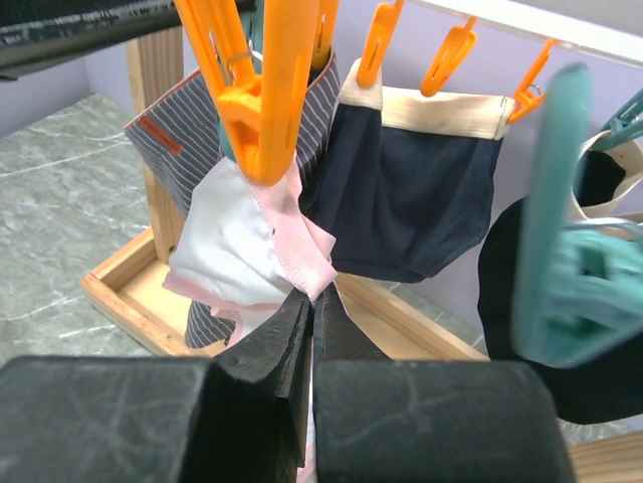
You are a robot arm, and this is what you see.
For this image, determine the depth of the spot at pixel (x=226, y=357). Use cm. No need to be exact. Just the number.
8
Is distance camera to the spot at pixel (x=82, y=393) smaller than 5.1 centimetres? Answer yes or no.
Yes
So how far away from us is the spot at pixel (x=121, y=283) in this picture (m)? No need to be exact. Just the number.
0.49
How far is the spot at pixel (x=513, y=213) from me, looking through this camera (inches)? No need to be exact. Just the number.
15
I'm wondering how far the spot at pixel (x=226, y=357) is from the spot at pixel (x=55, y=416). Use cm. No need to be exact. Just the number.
5
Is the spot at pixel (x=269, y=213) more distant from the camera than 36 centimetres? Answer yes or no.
No
